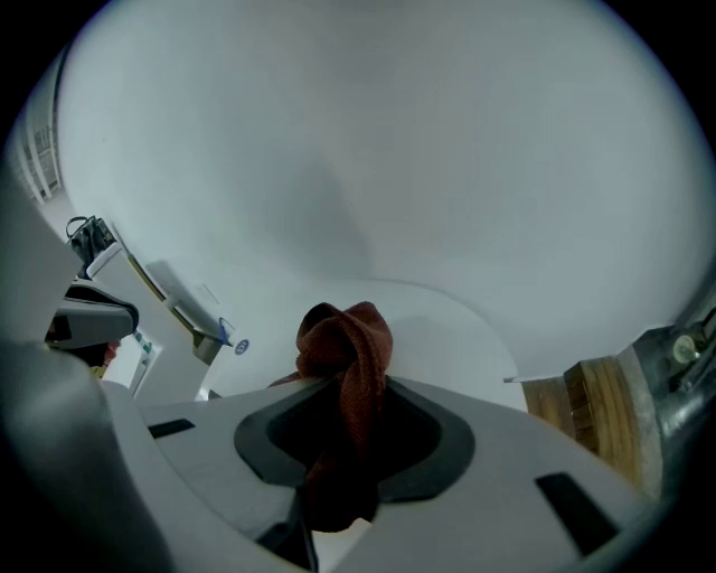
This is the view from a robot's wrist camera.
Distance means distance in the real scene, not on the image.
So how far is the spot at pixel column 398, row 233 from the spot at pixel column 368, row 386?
16.9 cm
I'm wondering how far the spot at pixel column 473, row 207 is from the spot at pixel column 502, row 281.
12.5 cm
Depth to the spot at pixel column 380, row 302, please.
21.1 cm
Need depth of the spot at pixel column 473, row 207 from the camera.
15.1 cm
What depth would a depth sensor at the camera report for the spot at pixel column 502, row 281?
20.1 cm
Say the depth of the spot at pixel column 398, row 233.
19.4 cm
